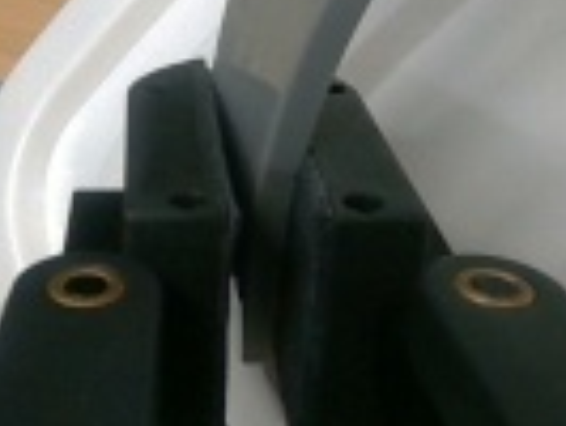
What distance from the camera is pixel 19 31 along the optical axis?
1.414 feet

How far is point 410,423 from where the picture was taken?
0.259ft

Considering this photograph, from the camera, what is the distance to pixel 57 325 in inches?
2.62

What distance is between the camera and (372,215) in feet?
0.248

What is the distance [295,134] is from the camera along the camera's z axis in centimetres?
8.4

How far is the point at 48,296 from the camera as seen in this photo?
6.9 cm

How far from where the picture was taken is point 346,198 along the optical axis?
7.8cm

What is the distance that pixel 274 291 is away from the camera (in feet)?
0.290

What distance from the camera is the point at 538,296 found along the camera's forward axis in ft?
0.245

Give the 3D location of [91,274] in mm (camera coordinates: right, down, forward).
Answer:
(-15, 5, 73)
